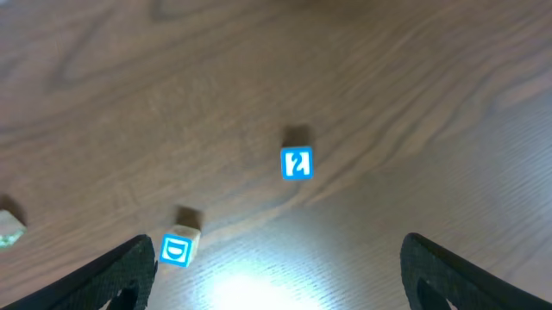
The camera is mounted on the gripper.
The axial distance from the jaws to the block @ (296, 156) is 174 mm.
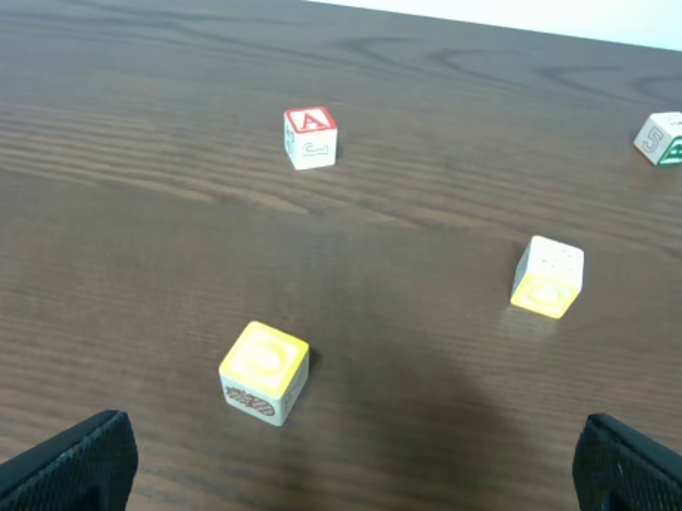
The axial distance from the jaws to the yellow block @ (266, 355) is 100 mm.
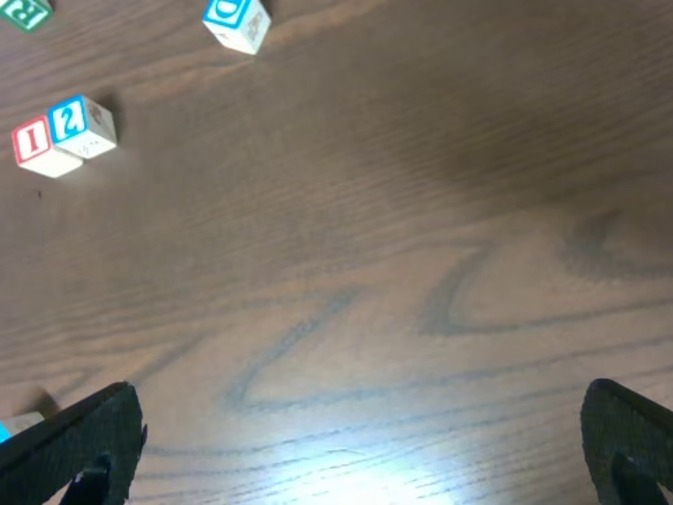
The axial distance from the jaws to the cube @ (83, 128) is 244 mm.
